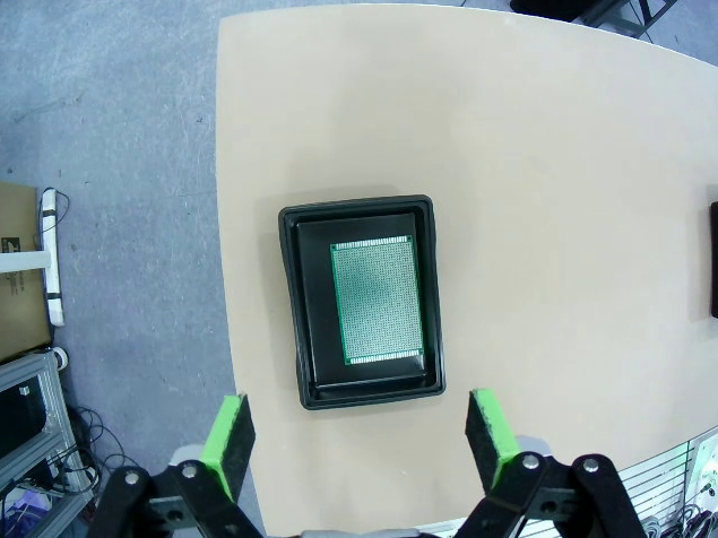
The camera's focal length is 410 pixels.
the black tray at [294, 304] camera depth:
0.359 meters
the board at [379, 298] distance from lens:
0.394 meters
3D dist the board at [379, 298] to the black tray at [294, 304]:
0.085 meters
sensor-to-point at [453, 288] distance:
0.402 meters
the point at [303, 260] camera range:
0.385 meters
